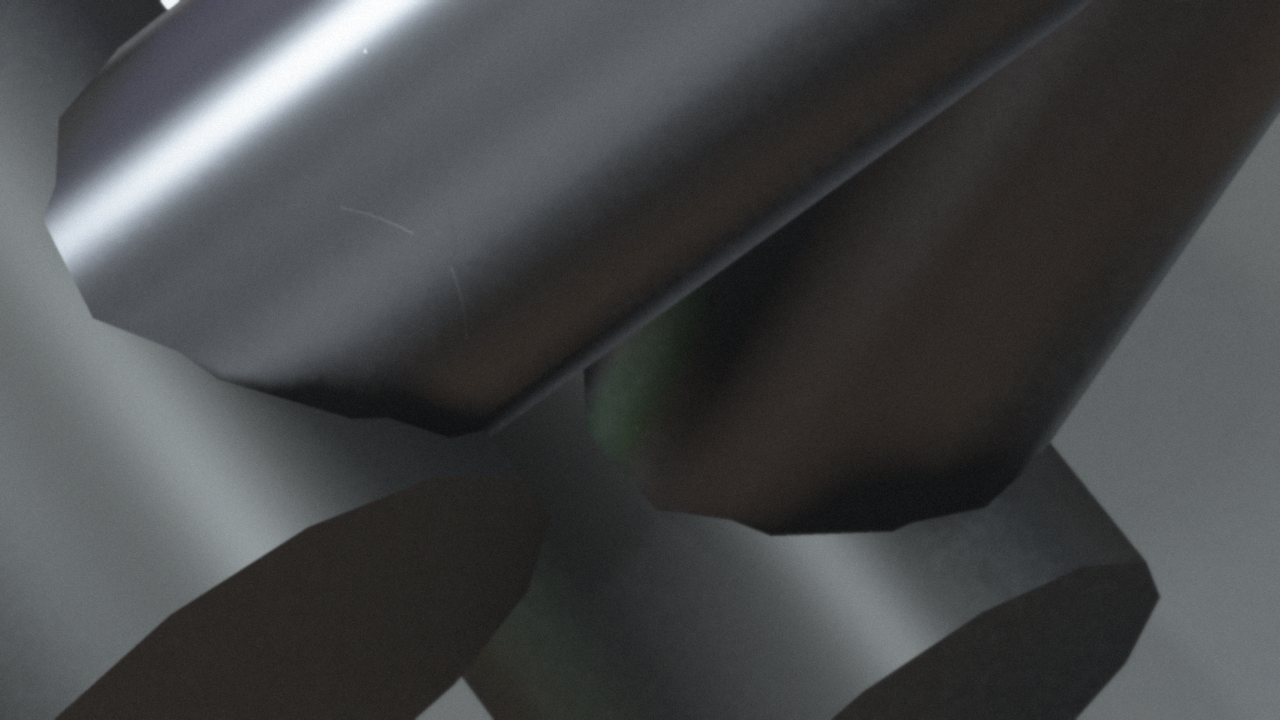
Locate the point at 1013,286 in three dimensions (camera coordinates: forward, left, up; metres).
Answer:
(0.721, -0.051, 0.010)

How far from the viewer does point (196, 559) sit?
0.677 metres

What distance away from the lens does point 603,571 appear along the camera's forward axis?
76.8cm

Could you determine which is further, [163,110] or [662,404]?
[662,404]

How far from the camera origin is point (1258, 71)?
0.696m

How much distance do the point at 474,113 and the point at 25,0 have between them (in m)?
0.082

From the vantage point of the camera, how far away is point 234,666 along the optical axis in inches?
27.63

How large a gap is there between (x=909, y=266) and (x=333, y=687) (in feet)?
0.325

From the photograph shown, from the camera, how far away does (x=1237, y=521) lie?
971 mm

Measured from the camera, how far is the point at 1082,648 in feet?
2.633

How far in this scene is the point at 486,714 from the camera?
36.25 inches

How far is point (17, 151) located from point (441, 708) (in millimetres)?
241

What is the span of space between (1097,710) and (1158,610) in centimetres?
2.3

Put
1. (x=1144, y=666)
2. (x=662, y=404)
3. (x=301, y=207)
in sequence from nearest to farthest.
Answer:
(x=301, y=207)
(x=662, y=404)
(x=1144, y=666)

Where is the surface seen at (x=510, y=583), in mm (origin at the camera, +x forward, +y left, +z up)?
(741, 18, -32)

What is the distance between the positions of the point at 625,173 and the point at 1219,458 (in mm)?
327

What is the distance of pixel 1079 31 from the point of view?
0.684 m

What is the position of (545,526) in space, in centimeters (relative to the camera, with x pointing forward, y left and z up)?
(73.1, 1.3, -2.3)

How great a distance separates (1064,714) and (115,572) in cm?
20.2

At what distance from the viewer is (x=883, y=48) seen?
0.663 metres

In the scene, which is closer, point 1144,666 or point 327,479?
point 327,479

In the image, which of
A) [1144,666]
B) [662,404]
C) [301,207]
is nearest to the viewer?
[301,207]
